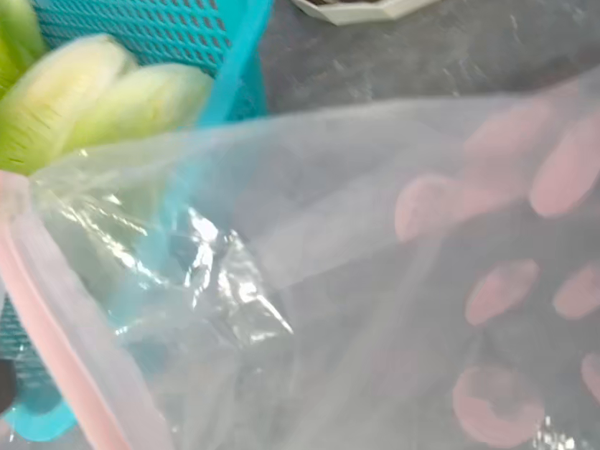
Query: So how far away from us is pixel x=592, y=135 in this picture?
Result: around 28.4 centimetres
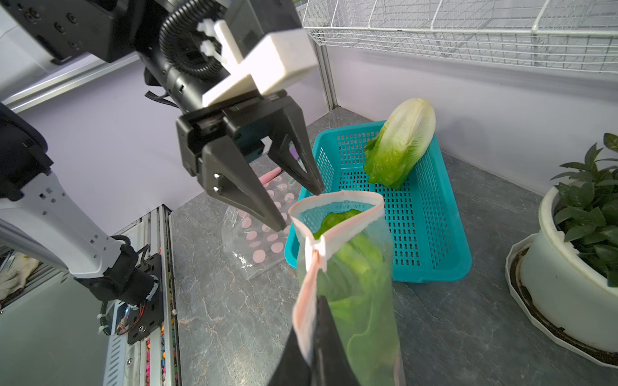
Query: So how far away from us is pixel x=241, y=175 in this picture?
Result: around 15.8 centimetres
